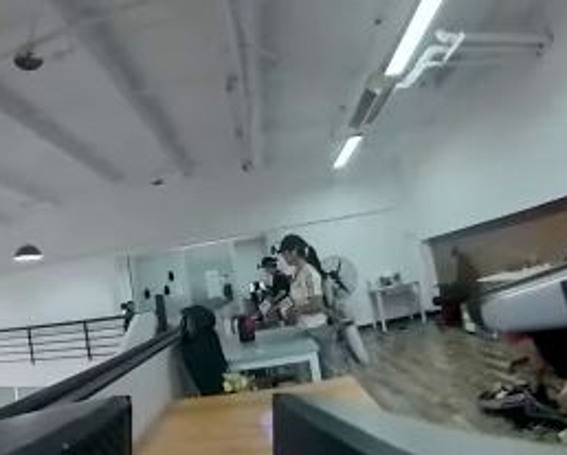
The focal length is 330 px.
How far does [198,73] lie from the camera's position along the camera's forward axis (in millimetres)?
3552

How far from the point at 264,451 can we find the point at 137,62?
3.62 metres

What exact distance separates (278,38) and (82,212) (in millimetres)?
4623

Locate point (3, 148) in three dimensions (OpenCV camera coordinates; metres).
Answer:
(-3.991, -1.225, 3.681)

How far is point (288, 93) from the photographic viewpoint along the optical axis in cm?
423.0

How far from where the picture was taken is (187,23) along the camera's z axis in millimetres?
2756

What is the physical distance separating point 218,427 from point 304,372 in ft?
3.74

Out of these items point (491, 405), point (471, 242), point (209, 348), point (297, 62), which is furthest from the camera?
point (471, 242)

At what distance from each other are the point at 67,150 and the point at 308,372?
4416mm

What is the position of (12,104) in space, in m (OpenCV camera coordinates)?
(-3.081, -1.510, 2.933)

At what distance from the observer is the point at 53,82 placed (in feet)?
9.73

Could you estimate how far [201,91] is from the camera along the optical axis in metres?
3.91

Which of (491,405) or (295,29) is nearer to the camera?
(491,405)

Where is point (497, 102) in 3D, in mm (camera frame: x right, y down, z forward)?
(2662, -1517, 3762)

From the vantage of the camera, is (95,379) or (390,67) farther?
(390,67)

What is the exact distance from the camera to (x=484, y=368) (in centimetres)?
305.9

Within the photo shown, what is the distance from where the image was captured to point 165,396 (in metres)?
1.29

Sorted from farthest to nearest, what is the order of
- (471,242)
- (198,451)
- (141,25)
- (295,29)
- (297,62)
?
(471,242)
(297,62)
(295,29)
(141,25)
(198,451)

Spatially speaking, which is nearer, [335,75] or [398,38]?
[398,38]

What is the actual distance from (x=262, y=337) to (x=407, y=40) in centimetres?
278.7

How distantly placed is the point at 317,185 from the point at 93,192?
4146mm

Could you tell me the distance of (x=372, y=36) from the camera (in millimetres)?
3329

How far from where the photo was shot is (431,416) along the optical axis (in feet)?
7.68
